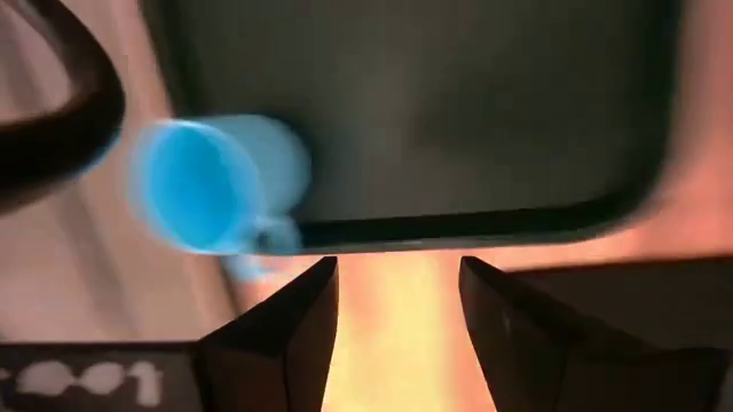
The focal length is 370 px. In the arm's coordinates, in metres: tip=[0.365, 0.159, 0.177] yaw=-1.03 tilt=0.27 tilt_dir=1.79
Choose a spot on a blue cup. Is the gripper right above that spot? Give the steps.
Blue cup: at (212, 184)
Going straight down, the gripper lands at: (444, 176)
Offset right in the picture ≈ -0.163 m
Offset up in the picture ≈ -0.006 m
Picture right, in the arm's axes = (cos(yaw), sin(yaw)) = (cos(-1.03), sin(-1.03)) = (0.515, -0.857)
Picture up, in the arm's axes = (-sin(yaw), cos(yaw)) = (0.857, 0.515)
Move = offset right · picture right + offset up · picture up = -0.163 · (0.515, -0.857) + (-0.006) · (0.857, 0.515) = (-0.089, 0.137) m
New position = tip + move = (0.365, 0.159) + (-0.089, 0.137) = (0.276, 0.296) m
Length of the move = √((-0.089)² + 0.137²) = 0.163 m
Lined up (within 0.02 m)? 0.163 ≥ 0.02, so no
